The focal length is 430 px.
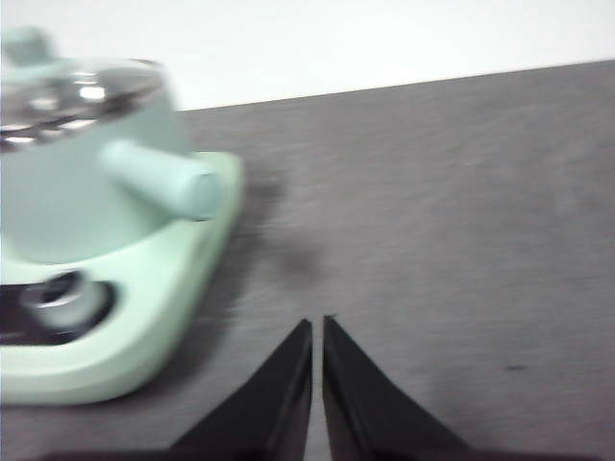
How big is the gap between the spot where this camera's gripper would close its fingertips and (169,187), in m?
0.13

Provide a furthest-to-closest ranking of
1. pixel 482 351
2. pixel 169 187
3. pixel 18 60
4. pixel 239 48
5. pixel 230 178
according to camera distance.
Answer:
1. pixel 239 48
2. pixel 230 178
3. pixel 18 60
4. pixel 482 351
5. pixel 169 187

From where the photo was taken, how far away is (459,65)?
0.65 meters

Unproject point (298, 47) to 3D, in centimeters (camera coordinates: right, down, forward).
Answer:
(-2.6, -27.7, 66.2)

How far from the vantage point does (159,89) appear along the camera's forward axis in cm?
28.5

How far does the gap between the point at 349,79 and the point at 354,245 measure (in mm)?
414

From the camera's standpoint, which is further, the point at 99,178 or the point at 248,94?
the point at 248,94

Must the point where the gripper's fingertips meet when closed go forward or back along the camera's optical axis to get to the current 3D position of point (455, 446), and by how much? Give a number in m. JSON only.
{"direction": "back", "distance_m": 0.056}

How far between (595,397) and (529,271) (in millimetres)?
97

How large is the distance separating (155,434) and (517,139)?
429mm

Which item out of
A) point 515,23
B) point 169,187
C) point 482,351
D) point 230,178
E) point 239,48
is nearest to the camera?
point 169,187

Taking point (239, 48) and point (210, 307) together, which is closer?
point (210, 307)

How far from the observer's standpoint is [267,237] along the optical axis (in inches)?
14.78

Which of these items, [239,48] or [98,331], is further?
[239,48]

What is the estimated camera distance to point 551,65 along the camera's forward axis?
63.9 centimetres

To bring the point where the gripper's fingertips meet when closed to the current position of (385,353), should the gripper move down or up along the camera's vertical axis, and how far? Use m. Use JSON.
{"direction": "down", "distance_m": 0.044}

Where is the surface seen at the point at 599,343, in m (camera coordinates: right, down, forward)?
(0.158, 0.064, 0.241)

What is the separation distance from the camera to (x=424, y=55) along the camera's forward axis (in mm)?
650

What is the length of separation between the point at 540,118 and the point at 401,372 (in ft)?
1.27

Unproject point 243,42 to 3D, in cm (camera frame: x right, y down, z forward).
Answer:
(-11.0, -28.6, 66.6)

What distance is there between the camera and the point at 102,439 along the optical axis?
23.5cm

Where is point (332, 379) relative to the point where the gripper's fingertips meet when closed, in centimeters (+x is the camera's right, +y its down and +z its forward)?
(0.3, 0.4, -2.6)

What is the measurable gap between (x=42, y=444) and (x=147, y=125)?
0.633 ft

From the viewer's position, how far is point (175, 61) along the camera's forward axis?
0.69 meters

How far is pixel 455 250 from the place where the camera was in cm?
32.6

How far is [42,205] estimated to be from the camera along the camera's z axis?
26.3 centimetres

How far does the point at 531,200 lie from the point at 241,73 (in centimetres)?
49.5
